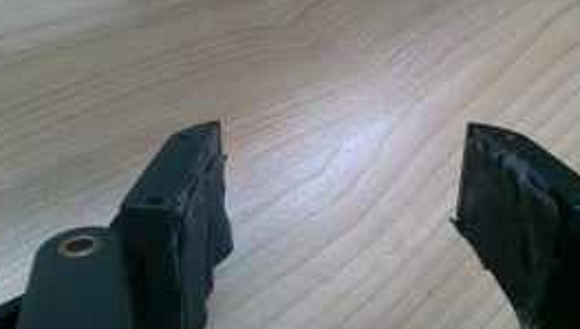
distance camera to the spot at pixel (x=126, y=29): 0.153 m
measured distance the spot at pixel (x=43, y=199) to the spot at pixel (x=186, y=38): 0.067 m
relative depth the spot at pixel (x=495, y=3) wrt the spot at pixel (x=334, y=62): 0.034 m
